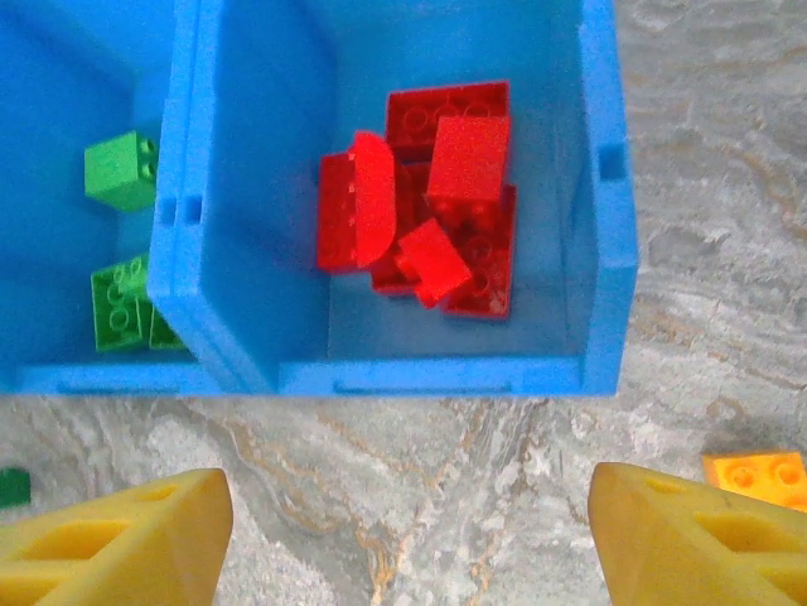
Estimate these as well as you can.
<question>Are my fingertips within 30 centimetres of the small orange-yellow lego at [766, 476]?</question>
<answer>Yep</answer>
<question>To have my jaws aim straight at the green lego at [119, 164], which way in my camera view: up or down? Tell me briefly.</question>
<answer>Up in the wrist-cam view.</answer>
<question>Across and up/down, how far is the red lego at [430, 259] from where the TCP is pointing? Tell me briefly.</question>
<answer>1.0 centimetres right and 0.0 centimetres up in the gripper frame.</answer>
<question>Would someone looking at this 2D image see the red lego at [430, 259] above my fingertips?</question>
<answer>Yep.</answer>
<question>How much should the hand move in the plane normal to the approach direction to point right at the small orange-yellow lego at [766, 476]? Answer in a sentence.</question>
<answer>Aligning the claw with the small orange-yellow lego at [766, 476] in the tool frame takes 14.4 centimetres right and 7.5 centimetres down.</answer>
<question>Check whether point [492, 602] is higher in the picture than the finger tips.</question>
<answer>Nope.</answer>
